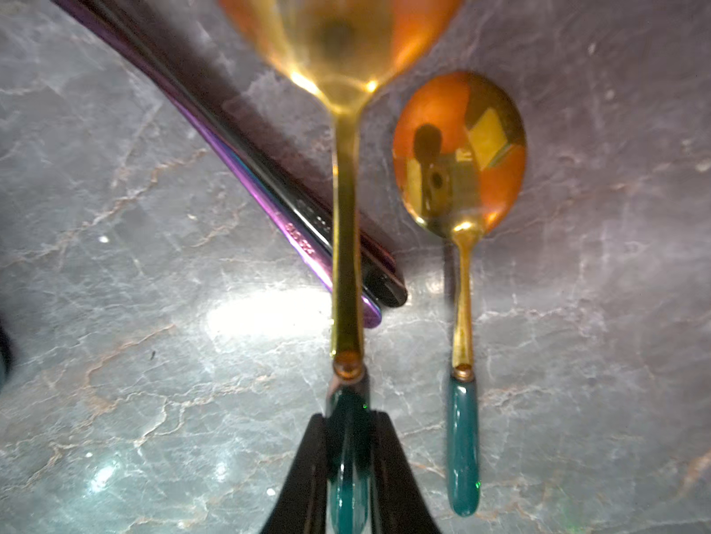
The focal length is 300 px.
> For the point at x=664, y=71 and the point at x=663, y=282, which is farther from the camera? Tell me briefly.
The point at x=663, y=282, it's more distant.
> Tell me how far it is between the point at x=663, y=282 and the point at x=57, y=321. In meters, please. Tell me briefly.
Estimated: 0.250 metres.
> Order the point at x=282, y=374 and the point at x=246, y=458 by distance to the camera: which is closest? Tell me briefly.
The closer one is the point at x=282, y=374.
